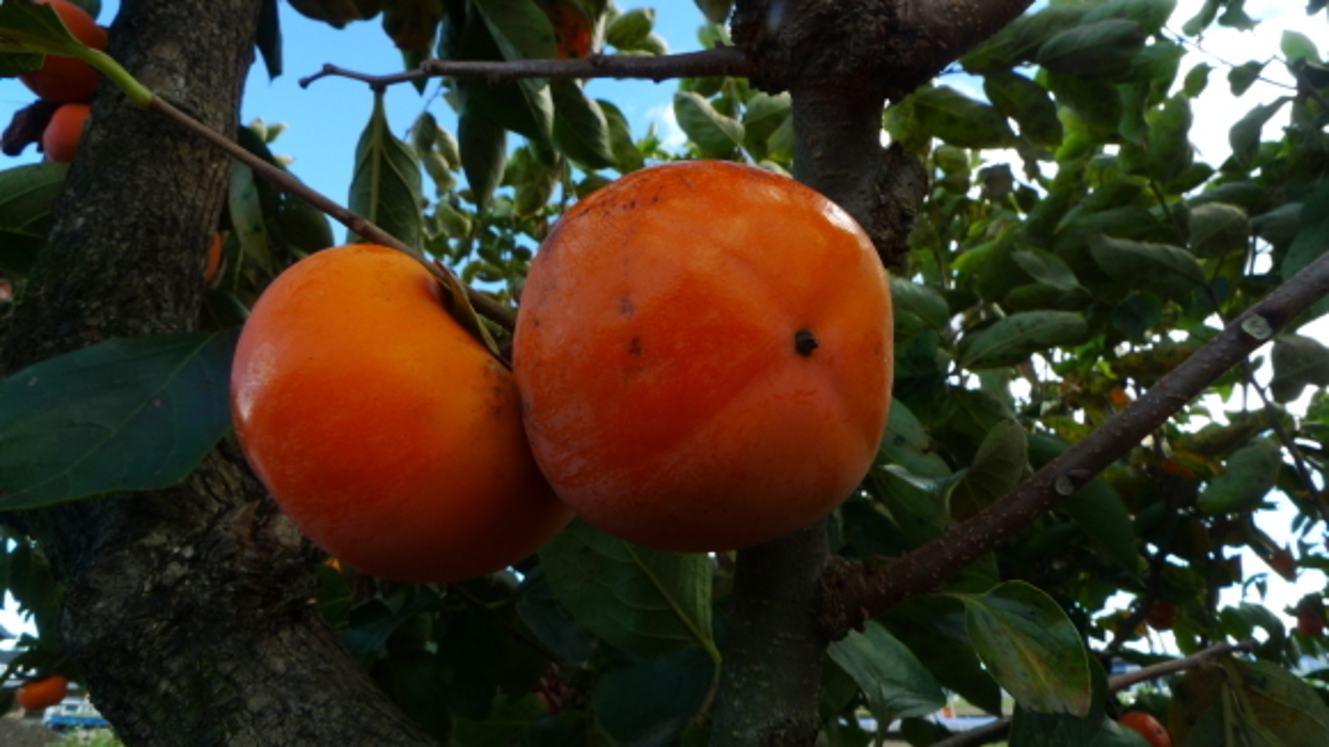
> What's the 3D distance the orange fruit in background at (706, 358) to the green leaf at (631, 590)? Answer in mm. Leave out the unit.
123
> What's the 3D distance the point at (207, 372) to the point at (548, 376)? Answer in mm. Leave out the unit.
118
> What's the 3D distance the point at (505, 438) to the point at (743, 287)? Answer in mm. Leave out the unit.
69
> Find the distance between the orange fruit in background at (706, 358) and the camera. Answer in mm. Leave out the unit.
272
> Camera-wise, the point at (743, 287) or the green leaf at (631, 590), which is closer?
point at (743, 287)
> Depth comparison between the point at (207, 372) and the point at (548, 376): which is farther?
point at (207, 372)
> How far back from the lens is the point at (505, 438)? Answer in mm. Leave out the unit.
307
